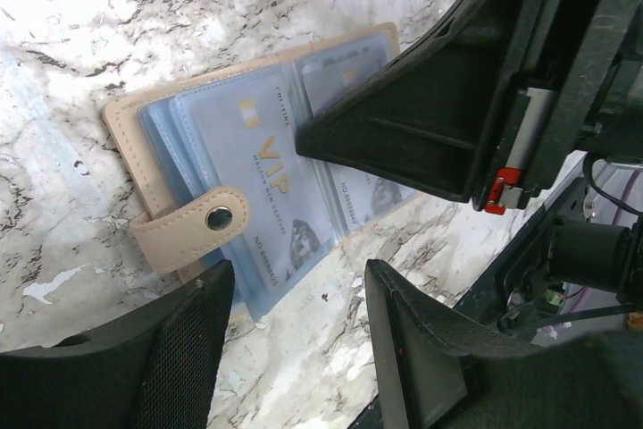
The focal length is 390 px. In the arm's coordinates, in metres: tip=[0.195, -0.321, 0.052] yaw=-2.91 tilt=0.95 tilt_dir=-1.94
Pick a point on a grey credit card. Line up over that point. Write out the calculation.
Grey credit card: at (244, 118)
Spot straight below the gripper: (254, 252)
Gap right in the picture: about -0.003 m
Gap up in the picture: about 0.058 m
Picture right, in the arm's axes = (cos(yaw), sin(yaw)) = (cos(-2.91), sin(-2.91)) = (-0.973, -0.230)
Picture up, in the arm's axes = (-sin(yaw), cos(yaw)) = (0.230, -0.973)
Move = gap right * picture right + gap up * picture up = -0.003 * (-0.973, -0.230) + 0.058 * (0.230, -0.973) = (0.016, -0.056) m
Goal = tip + move = (0.195, -0.321) + (0.016, -0.056) = (0.211, -0.377) m
Distance to move = sqrt(0.016^2 + (-0.056)^2) = 0.058 m
Lined up before the move (within 0.02 m)? 0.058 >= 0.02, so no
